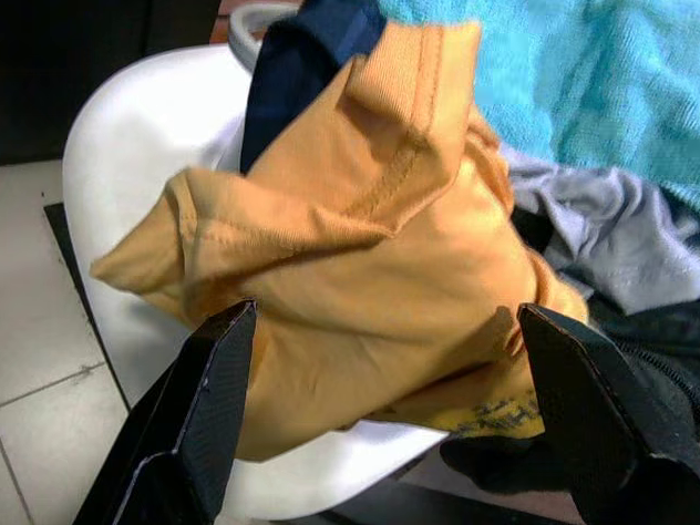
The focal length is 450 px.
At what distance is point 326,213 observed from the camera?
0.352 feet

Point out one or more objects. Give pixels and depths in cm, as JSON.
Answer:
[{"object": "orange garment", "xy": [362, 286], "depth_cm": 11.4}]

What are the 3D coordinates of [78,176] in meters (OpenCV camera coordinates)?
(-0.215, -0.068, 0.354)

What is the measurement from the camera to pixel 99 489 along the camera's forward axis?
0.209 feet

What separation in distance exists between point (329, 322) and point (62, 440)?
0.696 metres

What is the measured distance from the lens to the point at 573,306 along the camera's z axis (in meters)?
0.131

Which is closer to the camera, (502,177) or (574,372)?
(574,372)

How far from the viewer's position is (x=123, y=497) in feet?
0.200

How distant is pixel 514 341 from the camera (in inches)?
4.60

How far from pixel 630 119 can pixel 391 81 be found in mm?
129

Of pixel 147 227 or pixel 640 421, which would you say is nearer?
pixel 640 421

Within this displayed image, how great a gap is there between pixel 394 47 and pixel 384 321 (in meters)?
0.069

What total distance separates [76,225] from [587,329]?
366 millimetres

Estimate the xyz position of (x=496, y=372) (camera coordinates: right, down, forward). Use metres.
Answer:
(0.039, 0.029, 0.120)

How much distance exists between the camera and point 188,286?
12.2 cm

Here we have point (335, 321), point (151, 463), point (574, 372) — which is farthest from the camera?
point (335, 321)

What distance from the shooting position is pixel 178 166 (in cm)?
38.5

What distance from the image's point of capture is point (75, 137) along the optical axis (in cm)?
35.9
